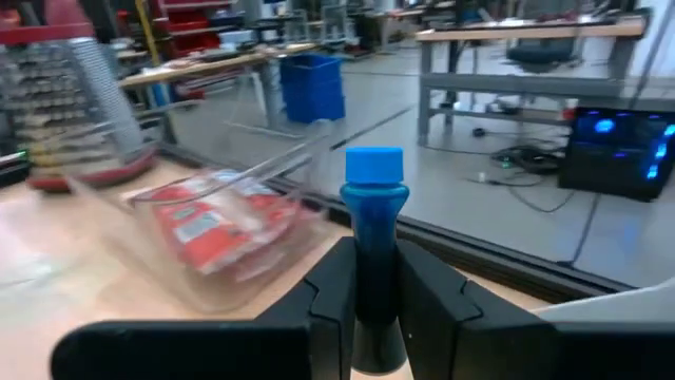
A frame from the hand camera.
> whether the surface at <609, 166> is farther from the viewer than the surface at <406, 60>
Answer yes or no.
no
> From where the camera stands, is the surface at <185, 32> or the surface at <550, 217> closer?
surface at <550, 217>
> distance the surface at <595, 235> and the surface at <654, 112>
Report lengths in meters.
0.72
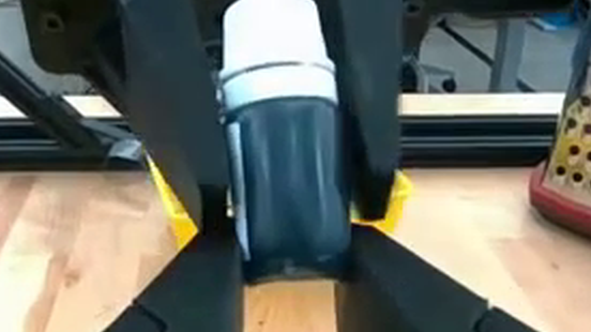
> whether the surface at <540, 185> is farther from the viewer than the surface at <251, 320>
Answer yes or no.
yes
> From where the camera stands, is the surface at <31, 290> or the surface at <585, 116> closer?
surface at <31, 290>
> distance the surface at <185, 99> and the surface at <251, 320>
Report lengths in meters.
0.31
